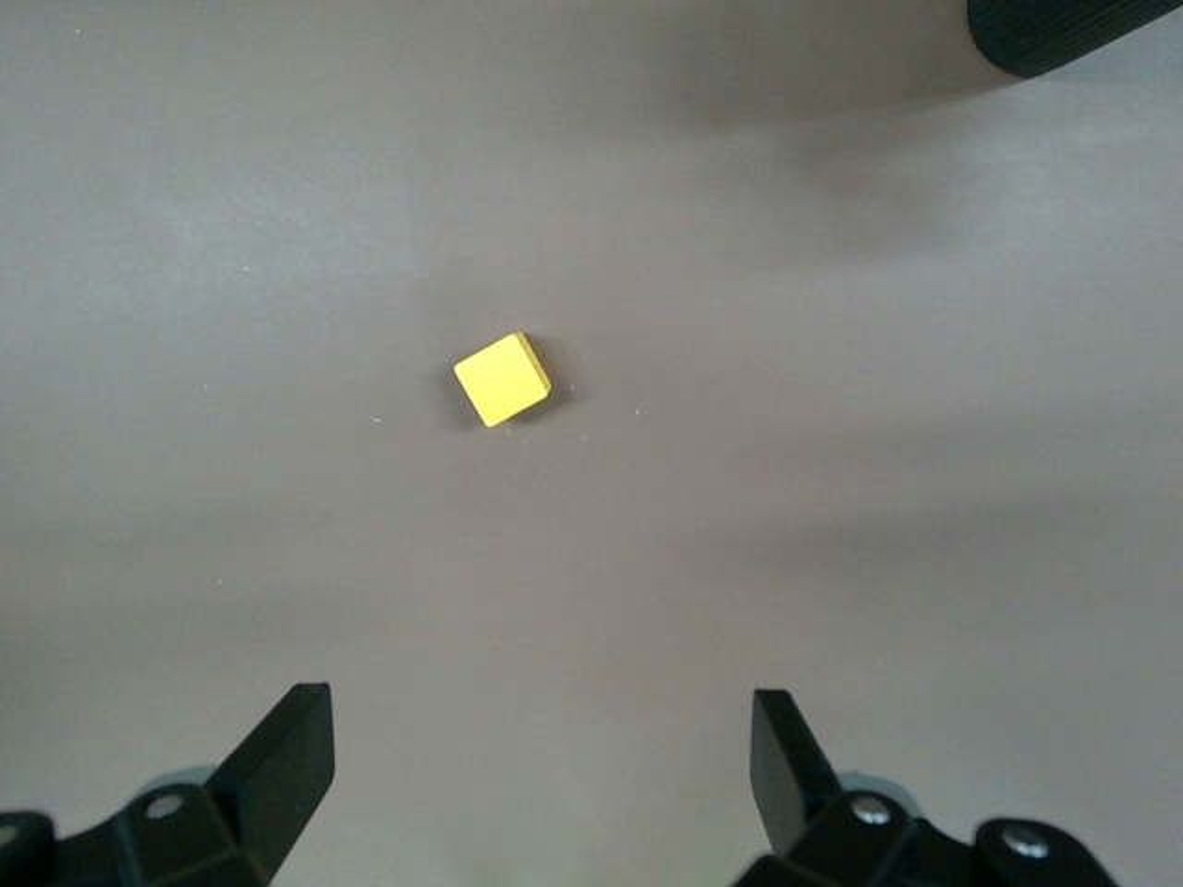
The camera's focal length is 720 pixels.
**What's the minimum gripper opening that fits around the block (centimeters)? No need to be exact.**
5 cm.

**Depth to the black cylinder, please. Measure in centimeters. No need to be exact.**
45 cm.

